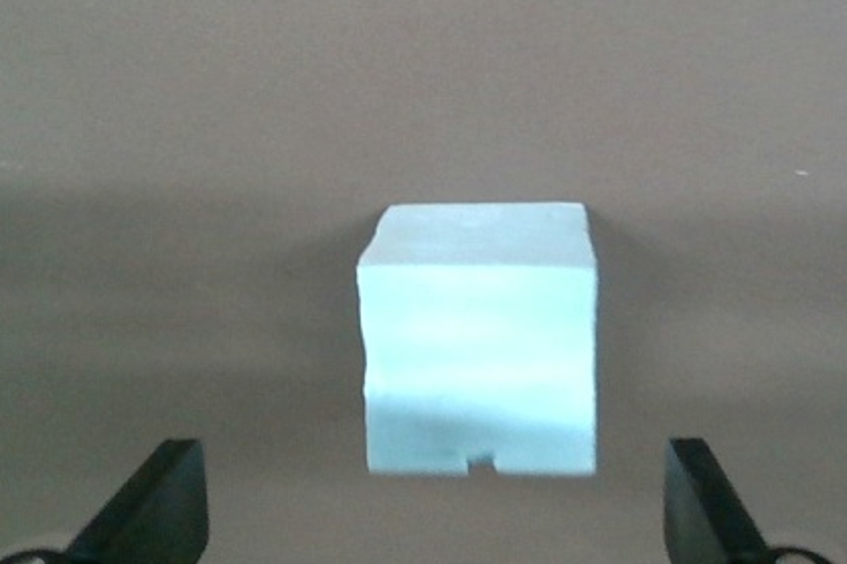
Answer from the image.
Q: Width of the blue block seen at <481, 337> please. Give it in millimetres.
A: 60 mm
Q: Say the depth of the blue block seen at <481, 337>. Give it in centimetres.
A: 20.0 cm
